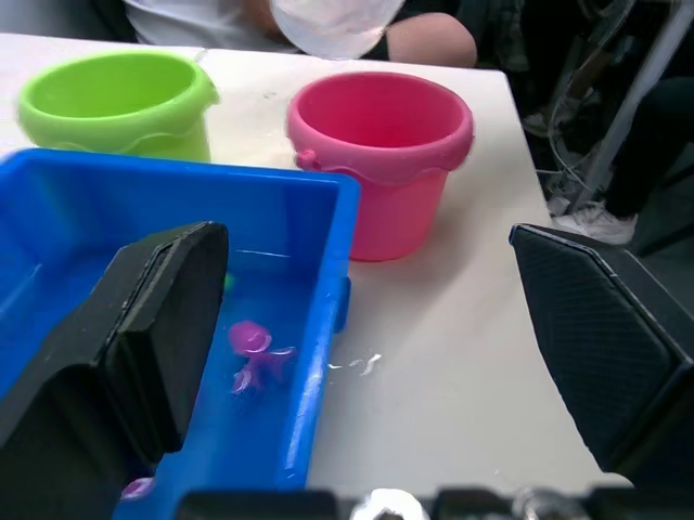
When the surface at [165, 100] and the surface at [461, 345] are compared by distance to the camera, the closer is the surface at [461, 345].
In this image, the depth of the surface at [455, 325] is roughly 26.5 centimeters.
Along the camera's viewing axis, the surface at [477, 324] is 26.6 centimeters out.
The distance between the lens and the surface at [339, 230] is 20.4 centimeters.
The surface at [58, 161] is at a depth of 23.6 centimeters.
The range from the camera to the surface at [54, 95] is 28.5 centimeters.
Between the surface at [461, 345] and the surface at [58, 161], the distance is 25.4 centimeters.
